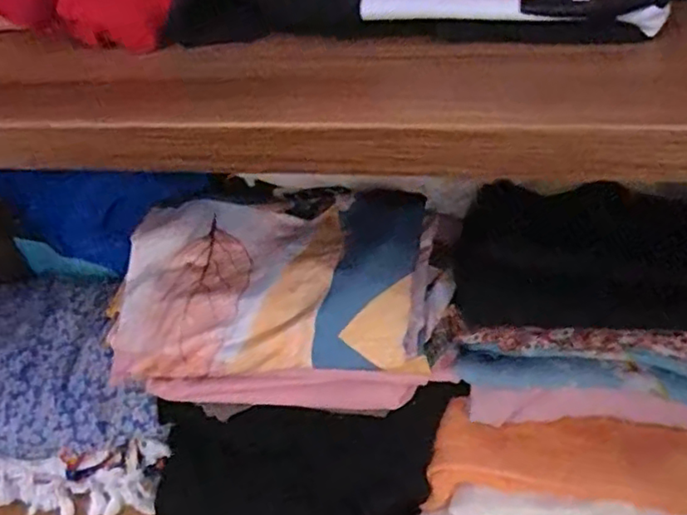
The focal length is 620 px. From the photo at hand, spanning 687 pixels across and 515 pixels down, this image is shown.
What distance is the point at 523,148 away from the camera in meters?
0.17

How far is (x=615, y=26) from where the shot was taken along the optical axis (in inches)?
7.84

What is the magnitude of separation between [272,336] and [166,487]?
21.8 cm

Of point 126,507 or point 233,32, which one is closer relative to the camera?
point 233,32

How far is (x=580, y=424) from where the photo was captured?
0.43 metres

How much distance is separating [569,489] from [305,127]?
0.34m

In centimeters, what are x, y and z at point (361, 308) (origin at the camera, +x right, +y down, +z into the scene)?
(1.2, 3.3, 40.1)

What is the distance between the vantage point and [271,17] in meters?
0.23

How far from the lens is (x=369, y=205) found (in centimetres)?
46.9

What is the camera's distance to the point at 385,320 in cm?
39.4

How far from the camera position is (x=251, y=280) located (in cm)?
44.6

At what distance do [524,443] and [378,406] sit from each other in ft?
0.35

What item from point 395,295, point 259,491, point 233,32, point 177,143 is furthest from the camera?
point 259,491

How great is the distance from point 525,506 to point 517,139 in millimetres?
328

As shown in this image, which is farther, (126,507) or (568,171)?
(126,507)

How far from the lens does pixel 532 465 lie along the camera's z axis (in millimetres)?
418

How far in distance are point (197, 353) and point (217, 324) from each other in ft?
0.08

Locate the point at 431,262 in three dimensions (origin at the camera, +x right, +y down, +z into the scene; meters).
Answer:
(0.064, 0.003, 0.448)

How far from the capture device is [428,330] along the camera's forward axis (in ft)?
1.37

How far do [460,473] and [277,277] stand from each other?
187 millimetres

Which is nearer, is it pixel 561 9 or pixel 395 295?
pixel 561 9

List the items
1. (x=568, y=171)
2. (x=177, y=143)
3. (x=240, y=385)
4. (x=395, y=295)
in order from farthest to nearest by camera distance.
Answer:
(x=240, y=385) → (x=395, y=295) → (x=177, y=143) → (x=568, y=171)

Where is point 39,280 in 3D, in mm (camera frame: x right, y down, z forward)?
(-292, 22, 613)
